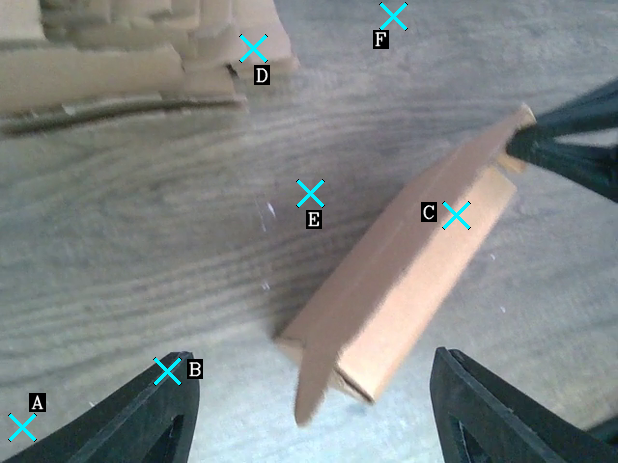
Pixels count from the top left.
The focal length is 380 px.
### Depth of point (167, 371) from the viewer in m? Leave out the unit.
0.08

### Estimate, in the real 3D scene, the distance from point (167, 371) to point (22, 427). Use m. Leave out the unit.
0.25

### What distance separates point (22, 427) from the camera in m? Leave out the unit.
0.25

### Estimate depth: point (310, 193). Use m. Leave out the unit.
0.33

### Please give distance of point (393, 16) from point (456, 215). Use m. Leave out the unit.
0.27

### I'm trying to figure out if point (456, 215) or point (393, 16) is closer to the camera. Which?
point (456, 215)

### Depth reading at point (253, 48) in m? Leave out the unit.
0.32

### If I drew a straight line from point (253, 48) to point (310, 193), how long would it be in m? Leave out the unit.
0.13

